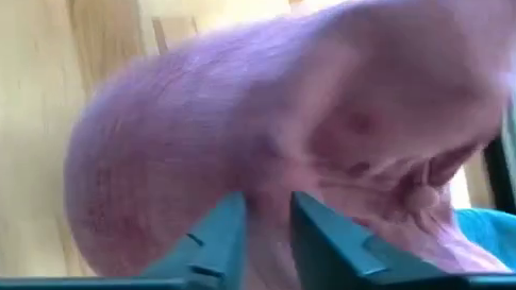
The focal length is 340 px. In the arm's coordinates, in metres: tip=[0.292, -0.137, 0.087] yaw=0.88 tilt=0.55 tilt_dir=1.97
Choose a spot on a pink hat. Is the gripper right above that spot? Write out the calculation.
Pink hat: at (297, 122)
Where the gripper would land: (271, 203)
Offset right in the picture ≈ 0.004 m
Offset up in the picture ≈ 0.024 m
Picture right, in the arm's axes = (cos(yaw), sin(yaw)) = (cos(0.88), sin(0.88)) = (0.637, 0.771)
Picture up, in the arm's axes = (-sin(yaw), cos(yaw)) = (-0.771, 0.637)
Move = offset right × picture right + offset up × picture up = 0.004 × (0.637, 0.771) + 0.024 × (-0.771, 0.637) = (-0.016, 0.018) m
New position = tip + move = (0.292, -0.137) + (-0.016, 0.018) = (0.276, -0.119) m
Distance to move = √((-0.016)² + 0.018²) = 0.024 m
Lined up (within 0.02 m)? 0.024 ≥ 0.02, so no
